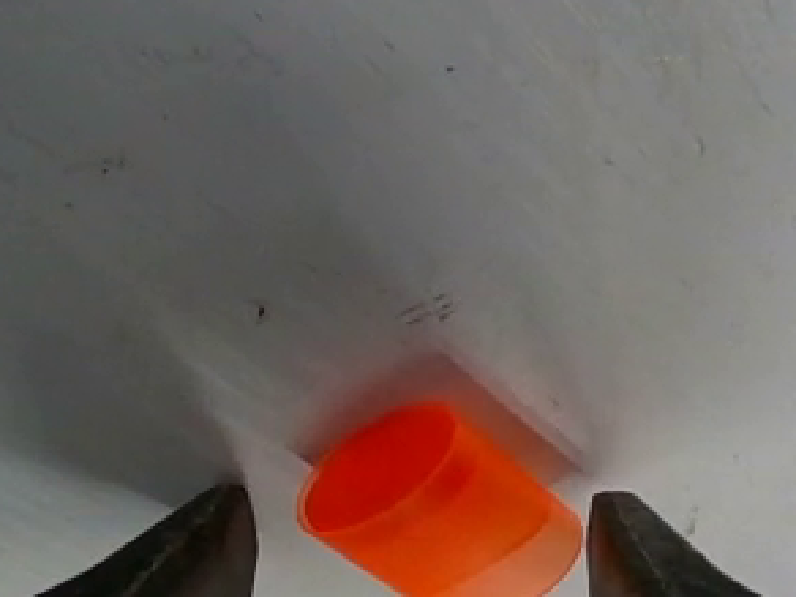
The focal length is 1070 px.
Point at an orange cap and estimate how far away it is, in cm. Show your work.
Position in the image: (421, 497)
Edges: (388, 584), (501, 447)
Apparent size = sqrt((501 - 388)^2 + (584 - 447)^2) = 178 px
Actual size: about 2.3 cm
Distance from the camera = focal length * actual size / apparent size = 1070 * 2.3 / 178 = 13.8 cm
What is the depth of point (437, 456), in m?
0.130
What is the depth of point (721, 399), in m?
0.146
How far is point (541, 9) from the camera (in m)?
0.100
